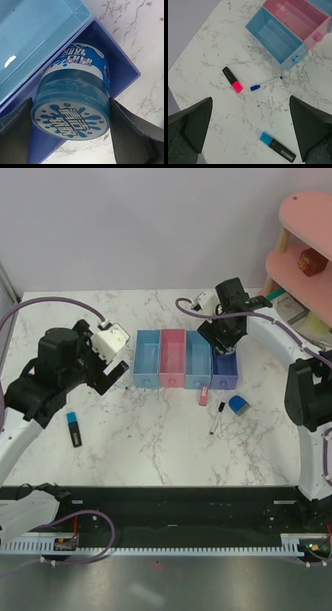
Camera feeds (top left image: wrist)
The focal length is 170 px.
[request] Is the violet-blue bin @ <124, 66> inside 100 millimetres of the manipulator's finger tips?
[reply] Yes
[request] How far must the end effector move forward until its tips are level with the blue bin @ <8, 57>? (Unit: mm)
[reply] 72
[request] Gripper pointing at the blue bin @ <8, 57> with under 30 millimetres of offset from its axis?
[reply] No
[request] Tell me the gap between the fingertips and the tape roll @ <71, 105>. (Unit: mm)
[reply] 31
